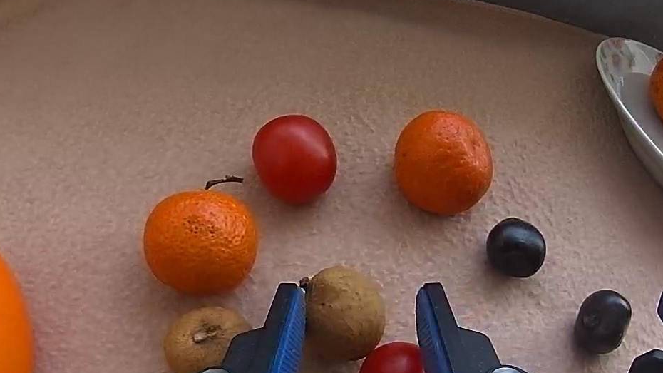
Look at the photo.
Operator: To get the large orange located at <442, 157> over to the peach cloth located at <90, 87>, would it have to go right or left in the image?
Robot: left
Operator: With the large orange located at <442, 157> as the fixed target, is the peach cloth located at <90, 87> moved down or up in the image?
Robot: down
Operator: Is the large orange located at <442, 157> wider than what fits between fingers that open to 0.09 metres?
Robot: nope
